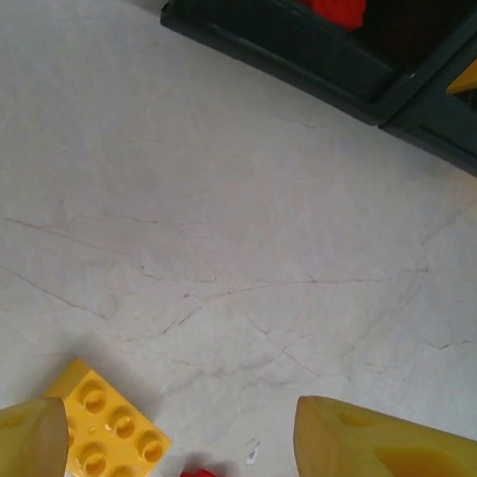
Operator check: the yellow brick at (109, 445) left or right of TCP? left
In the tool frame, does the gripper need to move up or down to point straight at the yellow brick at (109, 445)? down
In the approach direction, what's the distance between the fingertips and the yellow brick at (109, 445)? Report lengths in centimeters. 5.2 cm
